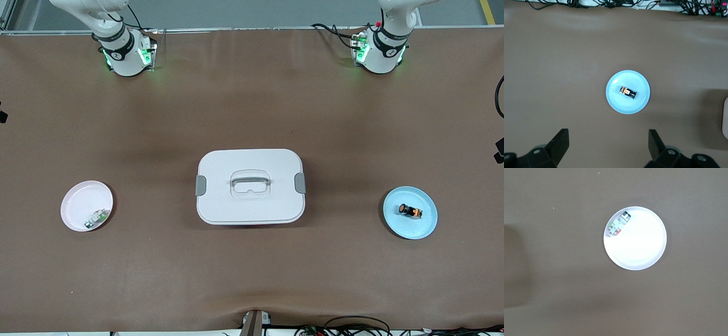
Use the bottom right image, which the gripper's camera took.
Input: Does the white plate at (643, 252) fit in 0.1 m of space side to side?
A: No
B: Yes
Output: A
